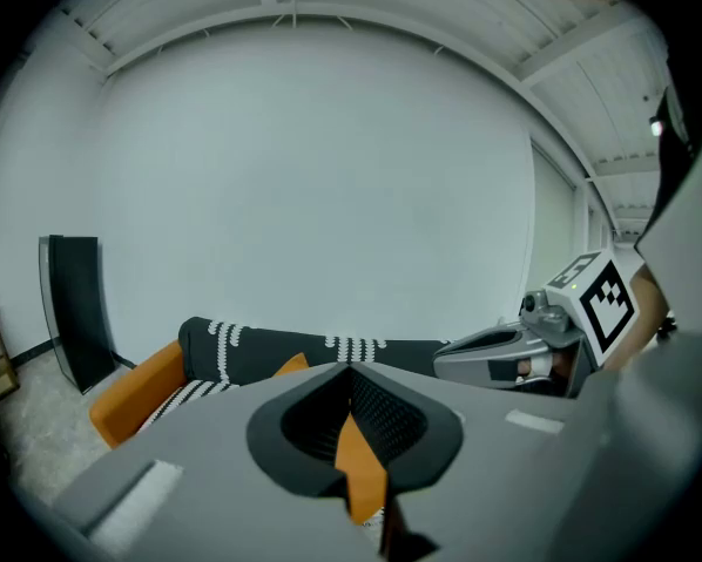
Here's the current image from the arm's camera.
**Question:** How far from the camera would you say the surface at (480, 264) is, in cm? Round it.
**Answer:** about 93 centimetres

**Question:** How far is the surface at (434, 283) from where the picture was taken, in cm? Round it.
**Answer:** about 90 centimetres

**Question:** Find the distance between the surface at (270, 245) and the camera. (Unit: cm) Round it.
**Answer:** about 77 centimetres

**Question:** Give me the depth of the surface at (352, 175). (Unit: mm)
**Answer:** about 762 millimetres

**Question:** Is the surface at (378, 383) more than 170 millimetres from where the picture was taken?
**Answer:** no

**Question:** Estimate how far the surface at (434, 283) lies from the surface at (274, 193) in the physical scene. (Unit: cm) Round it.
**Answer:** about 92 centimetres

